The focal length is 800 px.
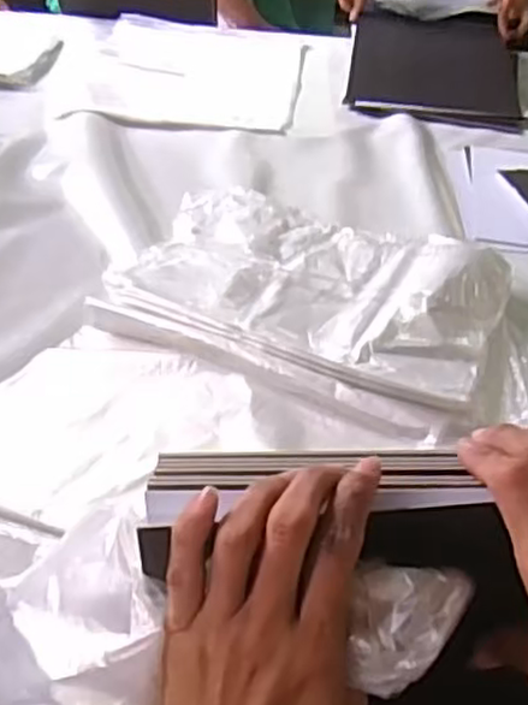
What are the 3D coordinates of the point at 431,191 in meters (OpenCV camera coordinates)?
(0.195, -0.187, 0.919)

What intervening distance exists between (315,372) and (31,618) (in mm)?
322

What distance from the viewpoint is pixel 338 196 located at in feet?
2.98

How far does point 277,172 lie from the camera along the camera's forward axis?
94.6cm

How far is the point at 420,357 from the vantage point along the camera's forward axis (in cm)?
65.2

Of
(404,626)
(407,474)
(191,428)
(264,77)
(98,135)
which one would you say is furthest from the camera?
(264,77)

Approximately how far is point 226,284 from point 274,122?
1.363 ft

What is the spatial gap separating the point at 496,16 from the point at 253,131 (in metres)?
0.54

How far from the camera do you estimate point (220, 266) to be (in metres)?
0.74

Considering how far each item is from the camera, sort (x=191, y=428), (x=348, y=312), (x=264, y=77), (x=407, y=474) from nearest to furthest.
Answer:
(x=407, y=474) < (x=191, y=428) < (x=348, y=312) < (x=264, y=77)

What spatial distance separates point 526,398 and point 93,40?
0.93 metres

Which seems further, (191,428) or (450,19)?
(450,19)

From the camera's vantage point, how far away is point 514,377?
65.1cm

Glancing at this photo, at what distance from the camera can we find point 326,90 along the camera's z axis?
115.3cm

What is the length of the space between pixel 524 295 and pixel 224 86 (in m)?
0.59

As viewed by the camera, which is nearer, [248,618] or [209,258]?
[248,618]

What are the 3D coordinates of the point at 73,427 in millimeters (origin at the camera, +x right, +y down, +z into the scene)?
(-137, 54, 603)

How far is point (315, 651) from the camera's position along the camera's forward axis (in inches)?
12.03

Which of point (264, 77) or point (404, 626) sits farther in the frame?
point (264, 77)

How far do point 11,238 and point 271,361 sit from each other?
0.32 metres

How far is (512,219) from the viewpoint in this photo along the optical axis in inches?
33.84

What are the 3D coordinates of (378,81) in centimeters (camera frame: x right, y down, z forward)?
(16.3, -38.8, 112.5)

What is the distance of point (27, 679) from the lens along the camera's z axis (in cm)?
34.6
